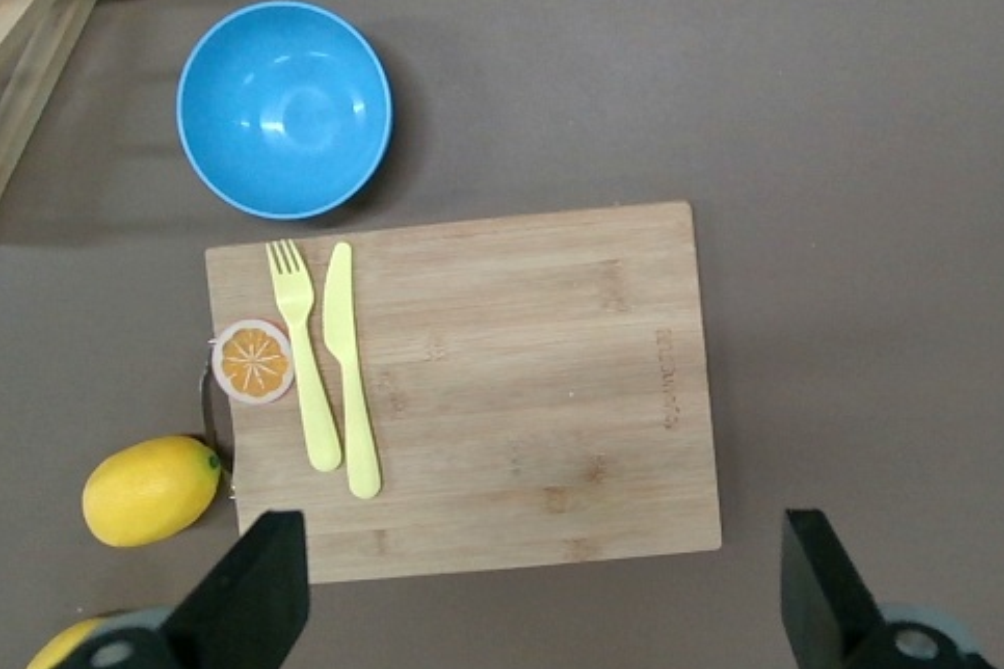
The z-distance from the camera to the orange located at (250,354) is 53.9 centimeters.
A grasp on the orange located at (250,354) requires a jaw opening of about 5.4 centimeters.
